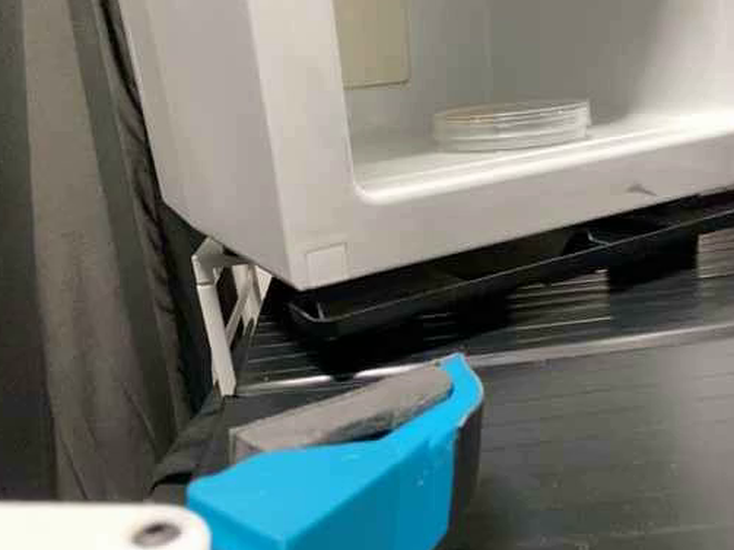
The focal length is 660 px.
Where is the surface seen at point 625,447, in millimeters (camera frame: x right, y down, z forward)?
(87, 58, 219)

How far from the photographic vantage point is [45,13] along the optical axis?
74.7 centimetres

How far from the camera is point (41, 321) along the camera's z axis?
0.807m

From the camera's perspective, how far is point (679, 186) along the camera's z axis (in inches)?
14.26

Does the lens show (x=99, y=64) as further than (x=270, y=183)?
Yes

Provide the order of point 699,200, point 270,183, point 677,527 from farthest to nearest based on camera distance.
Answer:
point 699,200 > point 270,183 > point 677,527

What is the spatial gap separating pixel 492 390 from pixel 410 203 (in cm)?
9.5

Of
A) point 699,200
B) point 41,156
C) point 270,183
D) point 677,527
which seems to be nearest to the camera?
point 677,527

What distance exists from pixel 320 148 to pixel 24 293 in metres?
0.649

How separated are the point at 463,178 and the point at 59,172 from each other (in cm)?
62.4

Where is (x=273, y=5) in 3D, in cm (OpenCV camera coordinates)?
(-3.6, -10.5, 26.1)

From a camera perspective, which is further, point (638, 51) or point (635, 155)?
point (638, 51)

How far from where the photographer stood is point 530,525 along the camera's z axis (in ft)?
0.616

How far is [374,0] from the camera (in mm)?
545

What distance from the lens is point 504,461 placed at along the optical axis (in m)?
0.219

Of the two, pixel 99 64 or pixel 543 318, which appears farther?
pixel 99 64

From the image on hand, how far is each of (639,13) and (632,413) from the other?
33.2 centimetres

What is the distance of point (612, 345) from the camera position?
0.961ft

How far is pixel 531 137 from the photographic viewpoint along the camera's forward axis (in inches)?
15.19

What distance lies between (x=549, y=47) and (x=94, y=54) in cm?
51.9

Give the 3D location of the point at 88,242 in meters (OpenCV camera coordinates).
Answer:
(-0.341, -0.039, 0.809)

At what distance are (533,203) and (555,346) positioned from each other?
76 millimetres

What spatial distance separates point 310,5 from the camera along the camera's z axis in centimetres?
26.6
